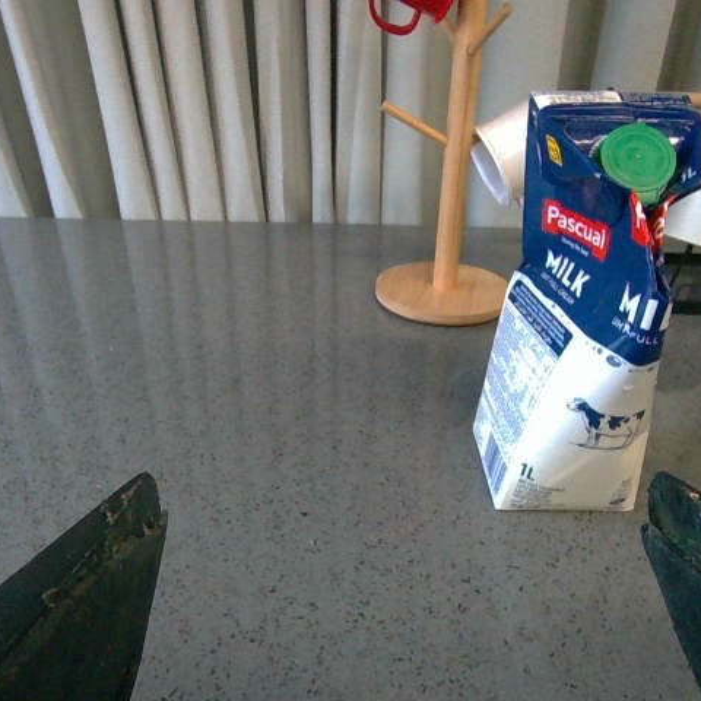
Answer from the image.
1. If the wooden mug tree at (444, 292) stays put, which way does the green cap at (636, 154) go to reach it, right or left?
A) left B) right
A)
2. On the screen, to get to the green cap at (636, 154), which vertical direction does the wooden mug tree need to take?
A) up B) down
A)
3. The wooden mug tree doesn't move, so does the green cap at (636, 154) have to travel farther from the camera or closer to the camera to get to it?
A) closer B) farther
B)
4. is the green cap at (636, 154) less than 3 in across
A) No B) Yes
B)
